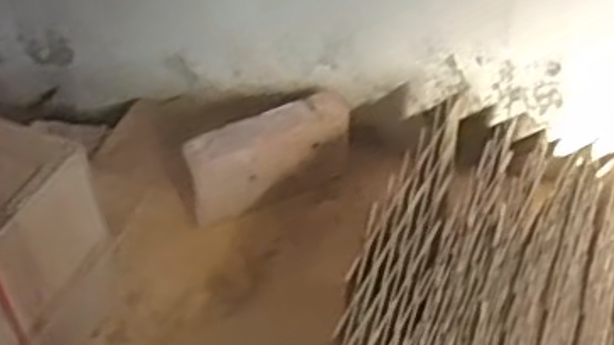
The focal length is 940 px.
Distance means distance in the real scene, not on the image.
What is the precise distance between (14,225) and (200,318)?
1.089 ft

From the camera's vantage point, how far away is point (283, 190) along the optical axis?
1325 mm

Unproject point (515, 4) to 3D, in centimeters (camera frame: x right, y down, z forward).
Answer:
(27.1, -21.9, 122.5)

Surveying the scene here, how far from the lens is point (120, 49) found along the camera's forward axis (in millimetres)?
1483

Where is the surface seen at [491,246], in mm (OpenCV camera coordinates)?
(196, 78, 994)

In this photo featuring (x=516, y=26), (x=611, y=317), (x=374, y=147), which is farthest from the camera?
(x=374, y=147)

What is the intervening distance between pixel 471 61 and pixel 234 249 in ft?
1.35

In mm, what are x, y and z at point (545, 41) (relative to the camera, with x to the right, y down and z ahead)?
(316, -174, 1241)

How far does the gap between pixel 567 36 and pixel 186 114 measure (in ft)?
1.90

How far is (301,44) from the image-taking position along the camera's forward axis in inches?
53.77

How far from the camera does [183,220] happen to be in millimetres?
1314

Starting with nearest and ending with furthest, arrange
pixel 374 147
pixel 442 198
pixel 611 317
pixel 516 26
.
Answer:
1. pixel 611 317
2. pixel 442 198
3. pixel 516 26
4. pixel 374 147

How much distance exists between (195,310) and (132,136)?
0.36 m

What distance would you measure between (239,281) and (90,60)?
48.3 centimetres

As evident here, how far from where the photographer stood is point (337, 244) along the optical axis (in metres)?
1.28

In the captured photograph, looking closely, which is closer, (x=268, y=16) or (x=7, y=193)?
(x=7, y=193)

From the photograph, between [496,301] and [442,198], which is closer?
[496,301]

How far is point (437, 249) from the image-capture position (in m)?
0.99

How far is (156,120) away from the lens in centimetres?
146.6

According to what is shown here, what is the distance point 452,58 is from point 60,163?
0.56 m

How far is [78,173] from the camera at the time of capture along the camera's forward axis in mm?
1021

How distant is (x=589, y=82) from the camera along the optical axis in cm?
124.8

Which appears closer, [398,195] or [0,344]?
[0,344]
